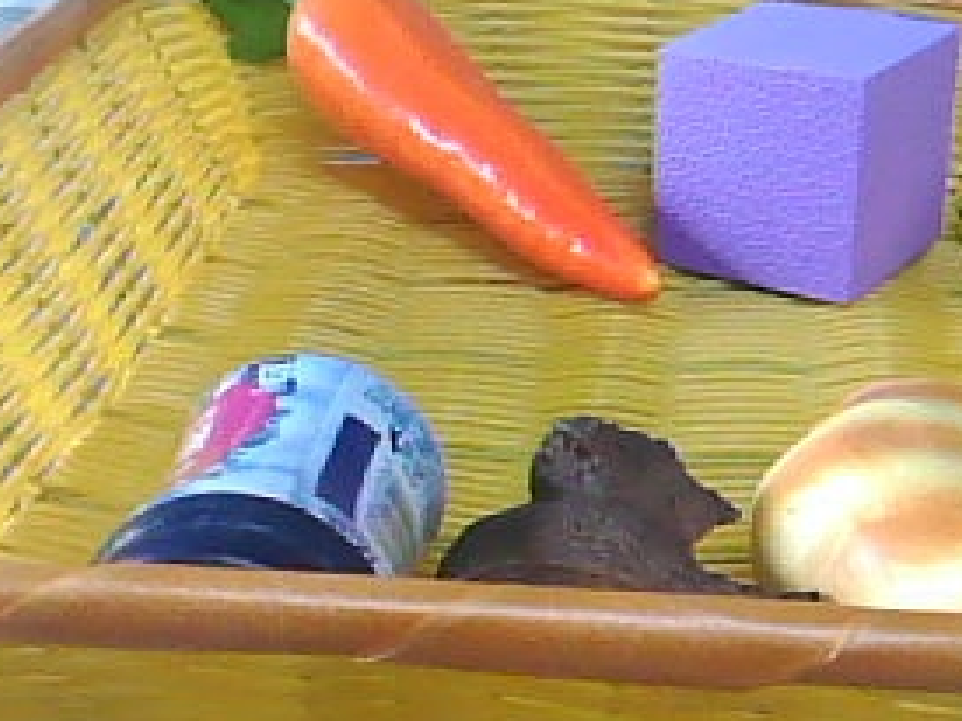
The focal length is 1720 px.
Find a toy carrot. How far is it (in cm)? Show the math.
Position in the image: (379, 61)
Edges: (362, 141), (461, 42)
Size in the image = sqrt((461 - 362)**2 + (141 - 42)**2) = 140 px
True size ~ 3.9 cm
Distance from the camera = focal length * true size / size in the image = 1720 * 3.9 / 140 = 47.9 cm
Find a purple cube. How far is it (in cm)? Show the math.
Position in the image: (799, 113)
Edges: (660, 136), (949, 164)
Size in the image = sqrt((949 - 660)**2 + (164 - 136)**2) = 290 px
True size ~ 7.9 cm
Distance from the camera = focal length * true size / size in the image = 1720 * 7.9 / 290 = 46.9 cm
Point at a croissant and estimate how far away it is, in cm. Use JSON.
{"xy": [921, 498], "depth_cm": 28.6}
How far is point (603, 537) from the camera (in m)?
0.279
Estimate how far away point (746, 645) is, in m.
0.189
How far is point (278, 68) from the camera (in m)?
0.518
